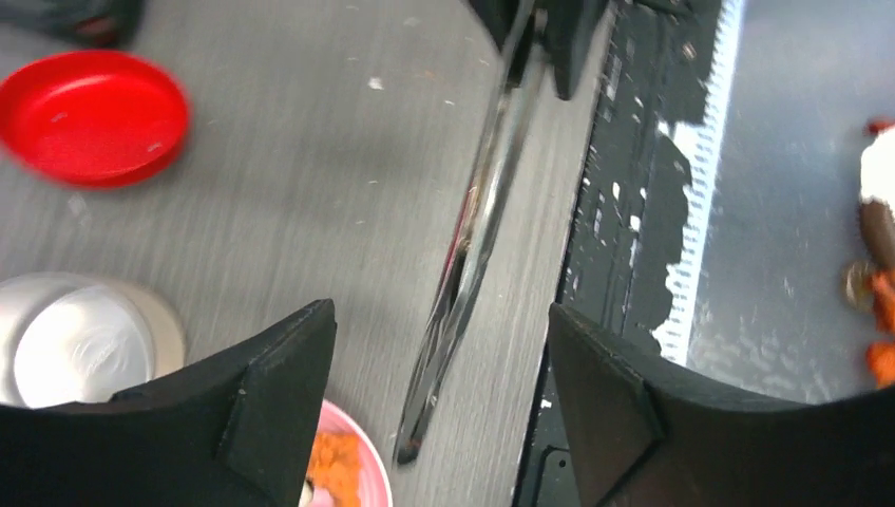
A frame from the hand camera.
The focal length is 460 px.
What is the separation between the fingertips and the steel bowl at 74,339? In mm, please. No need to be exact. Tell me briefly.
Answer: 313 mm, roughly.
